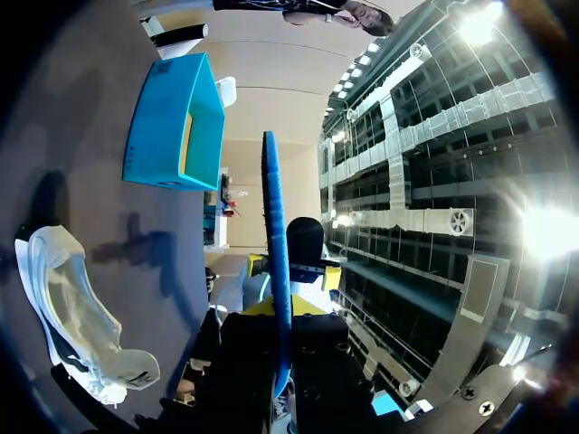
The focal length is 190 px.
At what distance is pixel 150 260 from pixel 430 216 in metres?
3.952

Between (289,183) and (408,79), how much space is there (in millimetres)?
4040

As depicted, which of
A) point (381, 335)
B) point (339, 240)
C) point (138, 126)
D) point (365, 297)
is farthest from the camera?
point (339, 240)

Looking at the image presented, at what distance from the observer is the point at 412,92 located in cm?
296.5

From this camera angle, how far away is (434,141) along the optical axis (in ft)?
8.811

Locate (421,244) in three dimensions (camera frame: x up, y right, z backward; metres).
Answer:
(-0.510, 2.963, -3.475)

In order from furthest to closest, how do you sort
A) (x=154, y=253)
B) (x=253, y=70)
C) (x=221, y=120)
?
(x=253, y=70)
(x=221, y=120)
(x=154, y=253)

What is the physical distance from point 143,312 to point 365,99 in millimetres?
6174

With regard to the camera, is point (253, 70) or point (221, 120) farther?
point (253, 70)

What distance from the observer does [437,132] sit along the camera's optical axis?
2.438 m

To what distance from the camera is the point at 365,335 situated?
466.9cm

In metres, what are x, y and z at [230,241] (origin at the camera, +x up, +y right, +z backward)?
(-0.250, -0.706, -2.285)

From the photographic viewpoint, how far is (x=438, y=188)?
2.892 metres

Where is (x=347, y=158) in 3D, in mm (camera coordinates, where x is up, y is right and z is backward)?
(2046, 1963, -5772)

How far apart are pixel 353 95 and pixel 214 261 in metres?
6.193

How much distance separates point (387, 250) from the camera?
4.478 m

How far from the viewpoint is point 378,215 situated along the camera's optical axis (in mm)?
4442

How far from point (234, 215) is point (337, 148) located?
5151 millimetres

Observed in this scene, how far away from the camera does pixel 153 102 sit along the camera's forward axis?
0.263m

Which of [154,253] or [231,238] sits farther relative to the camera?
[231,238]

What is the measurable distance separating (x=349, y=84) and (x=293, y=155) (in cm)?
448.0

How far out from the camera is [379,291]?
461.5 centimetres

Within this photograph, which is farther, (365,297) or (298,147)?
(365,297)
